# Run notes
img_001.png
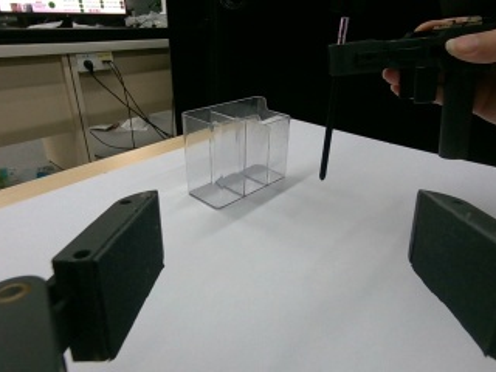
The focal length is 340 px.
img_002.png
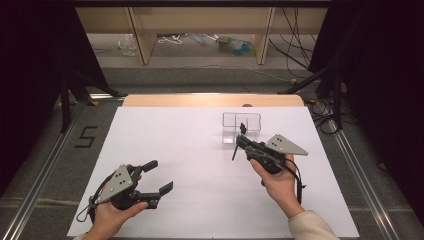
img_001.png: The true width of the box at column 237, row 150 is 131 millimetres.
